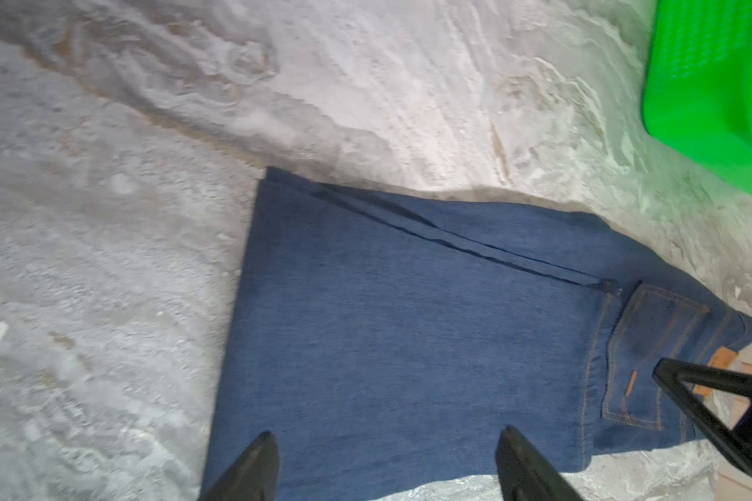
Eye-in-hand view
how far to the green basket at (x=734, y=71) from gripper tips in each direction
A rough figure will do. Write numbers in words. Answer: right by two hundred ninety-one millimetres / up by one hundred eighteen millimetres / forward by two hundred twenty-seven millimetres
What's the remaining forward stroke to the denim? A rough figure will do. Write numbers in words. Answer: one hundred thirty-three millimetres
Is the target, the denim, left or right of where the fingers are? Answer: right
